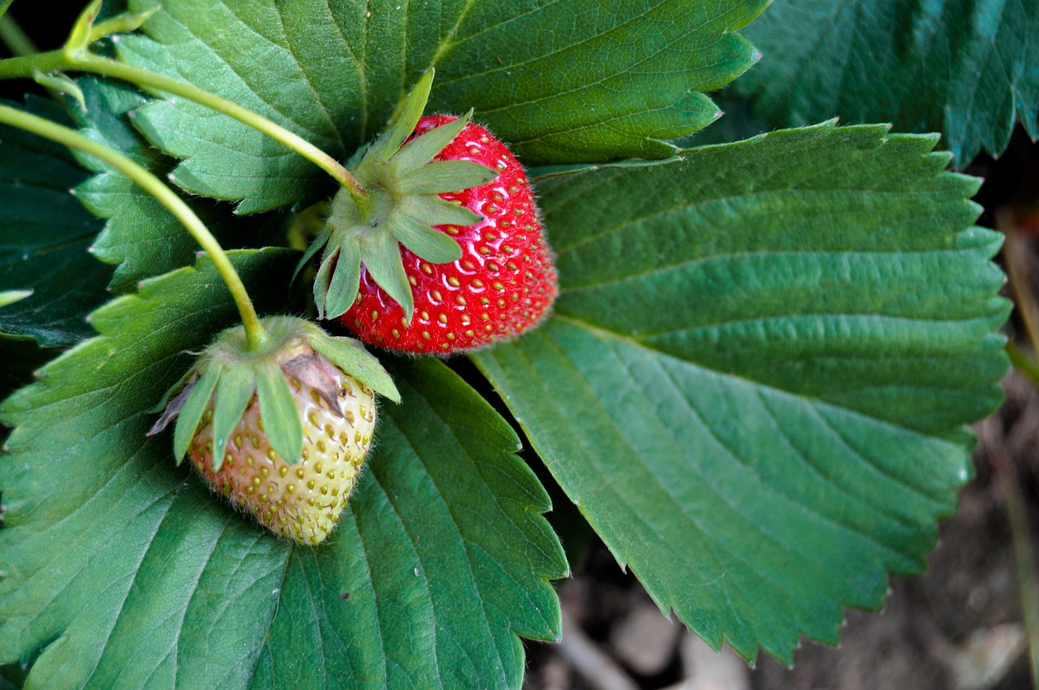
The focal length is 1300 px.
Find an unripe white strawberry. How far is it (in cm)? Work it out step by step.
Location: (282, 425)
Edges: (265, 323), (307, 541)
Apparent span = sqrt((307 - 265)**2 + (541 - 323)**2) = 222 px
Real span ~ 2.7 cm
Distance from the camera = focal length * real span / apparent span = 1300 * 2.7 / 222 = 15.8 cm
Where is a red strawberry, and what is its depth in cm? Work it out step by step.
Location: (434, 241)
Edges: (430, 73), (430, 351)
Apparent span = 351 - 73 = 278 px
Real span ~ 3.5 cm
Distance from the camera = focal length * real span / apparent span = 1300 * 3.5 / 278 = 16.4 cm
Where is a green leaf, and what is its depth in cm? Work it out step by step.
Location: (766, 370)
Edges: (683, 619), (845, 129)
Apparent span = sqrt((845 - 683)**2 + (619 - 129)**2) = 516 px
Real span ~ 7.9 cm
Distance from the camera = focal length * real span / apparent span = 1300 * 7.9 / 516 = 19.9 cm
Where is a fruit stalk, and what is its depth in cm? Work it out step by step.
Location: (226, 109)
Edges: (74, 53), (371, 200)
Apparent span = sqrt((371 - 74)**2 + (200 - 53)**2) = 331 px
Real span ~ 3.8 cm
Distance from the camera = focal length * real span / apparent span = 1300 * 3.8 / 331 = 14.9 cm
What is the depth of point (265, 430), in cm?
15.3
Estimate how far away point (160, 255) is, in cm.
16.8
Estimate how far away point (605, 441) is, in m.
0.195
